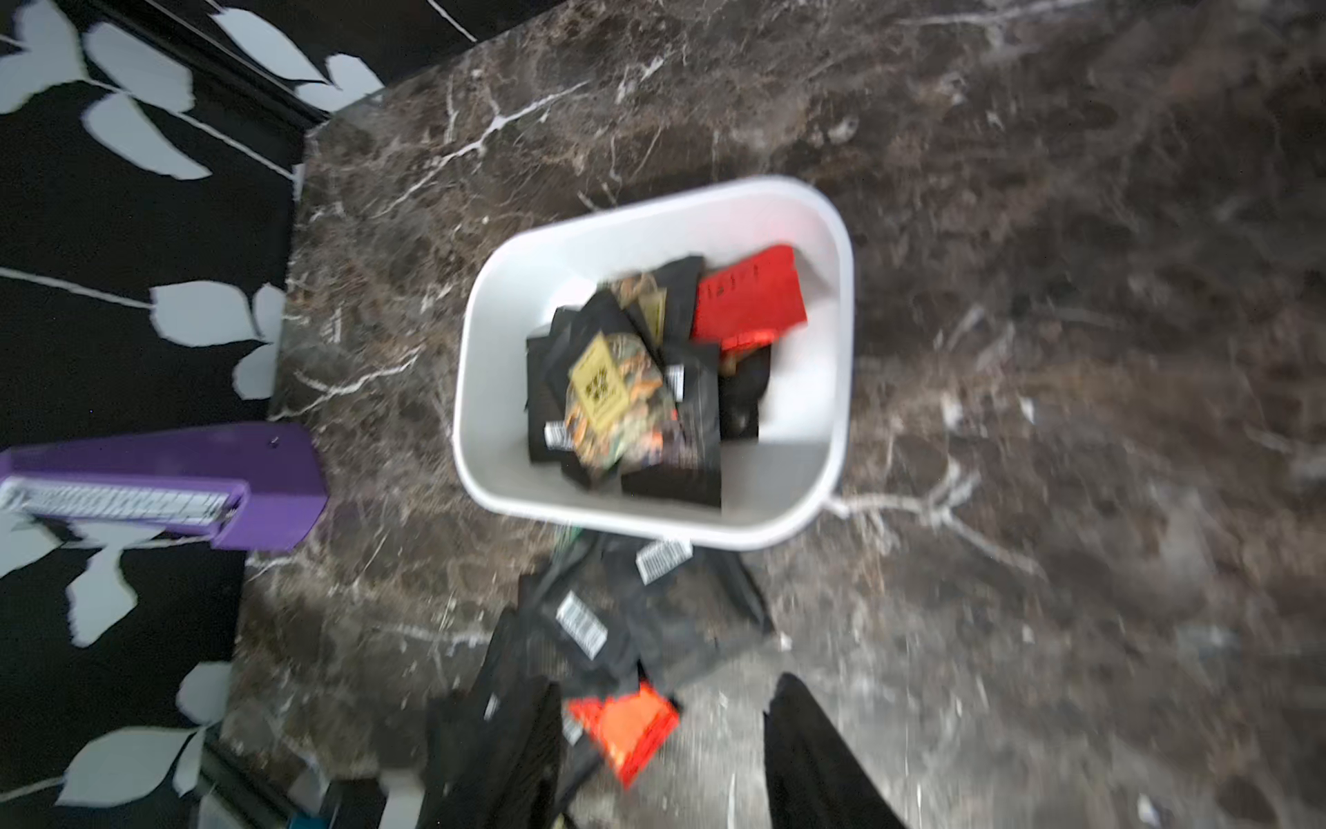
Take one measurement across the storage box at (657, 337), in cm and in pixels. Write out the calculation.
Actual span: about 16.5 cm
Edge pixels: (643, 535), (667, 197)
Span in the image = sqrt((667 - 643)^2 + (535 - 197)^2) = 339 px
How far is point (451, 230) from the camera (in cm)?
43.3
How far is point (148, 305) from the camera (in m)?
0.496
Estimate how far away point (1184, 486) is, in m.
0.191
